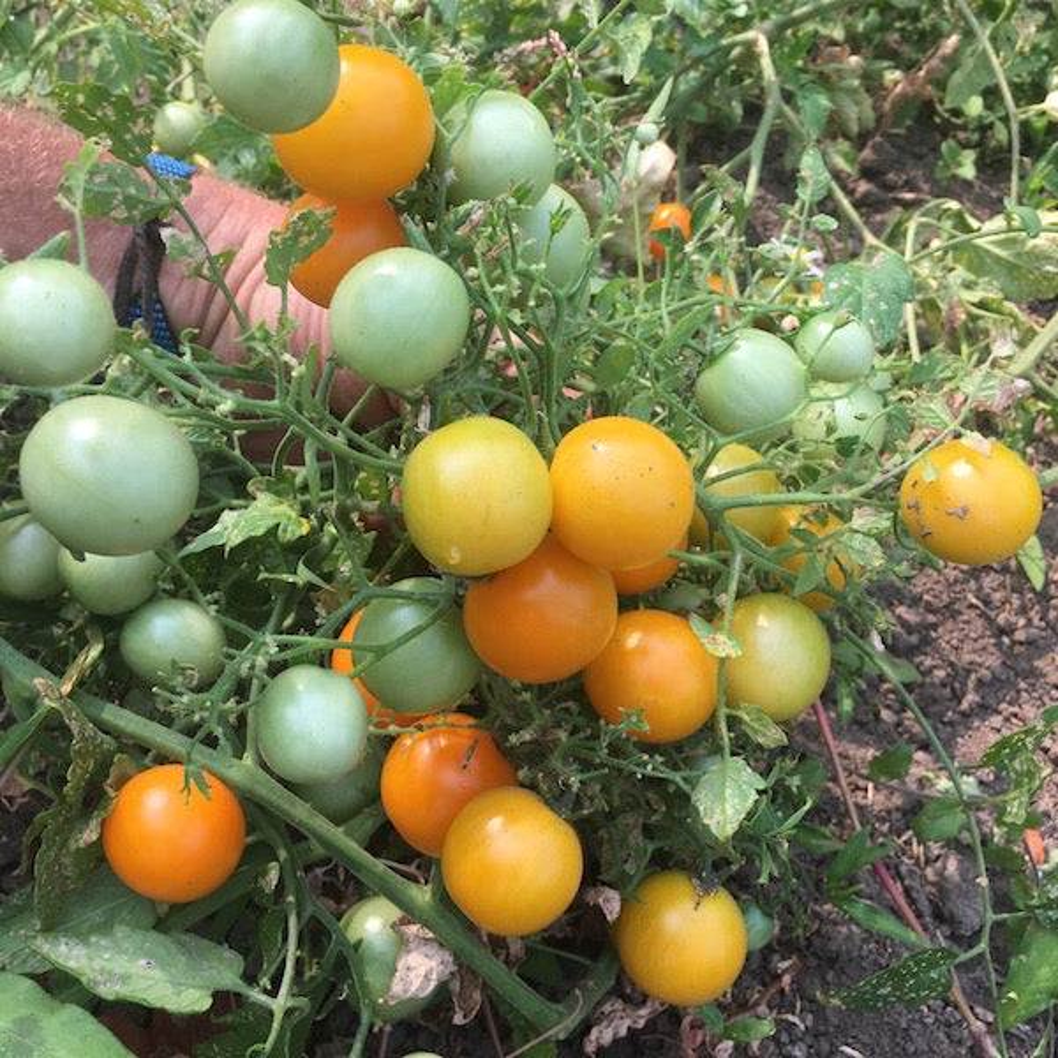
What's the distance from my viewpoint to the orange tomato at [364, 131]? Answer: 30.0 centimeters
What's the distance from my viewpoint to the cherry tomato at [108, 475]? Answer: 28.7 centimeters
What's the distance from my viewpoint to the point at [547, 882]? Answer: 35.6 centimeters
What's the distance from my viewpoint to the ripening tomato at [476, 496]? Answer: 29.7 centimeters
What's the distance from my viewpoint to the green leaf at [147, 967]? Answer: 36.4 centimeters
What's the distance from my viewpoint to the point at [97, 820]? Answer: 37.2 centimeters
